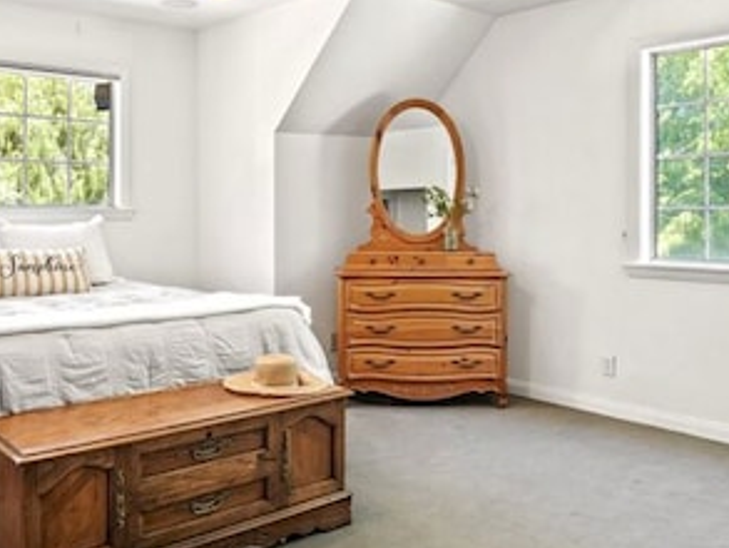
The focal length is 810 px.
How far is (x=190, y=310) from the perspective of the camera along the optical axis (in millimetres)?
3319

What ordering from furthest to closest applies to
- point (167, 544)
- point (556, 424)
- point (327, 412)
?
point (556, 424)
point (327, 412)
point (167, 544)

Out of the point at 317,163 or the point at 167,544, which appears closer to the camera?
the point at 167,544

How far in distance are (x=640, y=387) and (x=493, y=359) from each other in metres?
0.83

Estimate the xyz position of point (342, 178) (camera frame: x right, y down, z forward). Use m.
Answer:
(-0.15, -0.66, 5.48)

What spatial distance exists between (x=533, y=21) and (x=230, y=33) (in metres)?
1.98

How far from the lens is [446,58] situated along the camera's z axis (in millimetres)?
5214

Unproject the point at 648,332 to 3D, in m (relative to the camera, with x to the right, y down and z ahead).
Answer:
(1.55, 0.31, 4.50)

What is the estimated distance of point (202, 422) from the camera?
2.65m

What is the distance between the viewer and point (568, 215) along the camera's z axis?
190 inches

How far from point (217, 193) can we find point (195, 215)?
295 mm

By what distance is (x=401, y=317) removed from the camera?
193 inches

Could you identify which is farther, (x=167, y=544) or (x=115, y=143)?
(x=115, y=143)

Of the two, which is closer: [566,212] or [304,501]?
[304,501]

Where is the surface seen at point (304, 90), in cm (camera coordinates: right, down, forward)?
(-36, -111, 485)

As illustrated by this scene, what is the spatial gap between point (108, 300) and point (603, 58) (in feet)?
9.89

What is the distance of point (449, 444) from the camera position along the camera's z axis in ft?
13.5

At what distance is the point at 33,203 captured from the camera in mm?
4995

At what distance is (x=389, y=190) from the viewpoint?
5.33 metres

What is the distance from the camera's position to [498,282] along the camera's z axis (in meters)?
4.86

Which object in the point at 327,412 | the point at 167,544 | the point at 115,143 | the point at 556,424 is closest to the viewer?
the point at 167,544

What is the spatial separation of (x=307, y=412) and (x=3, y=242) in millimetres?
2464

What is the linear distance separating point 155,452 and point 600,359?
9.71 ft
